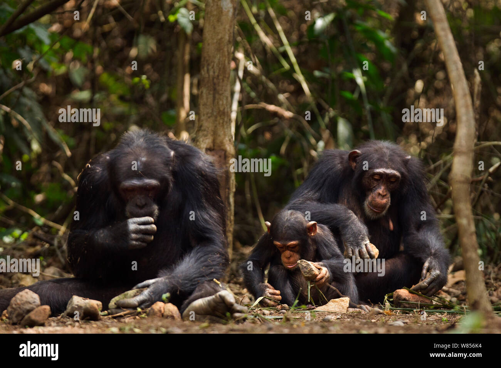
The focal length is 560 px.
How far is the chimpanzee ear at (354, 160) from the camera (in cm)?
743.4
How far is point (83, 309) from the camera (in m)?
5.051
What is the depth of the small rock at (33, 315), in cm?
487.1
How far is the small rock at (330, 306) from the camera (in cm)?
598.8
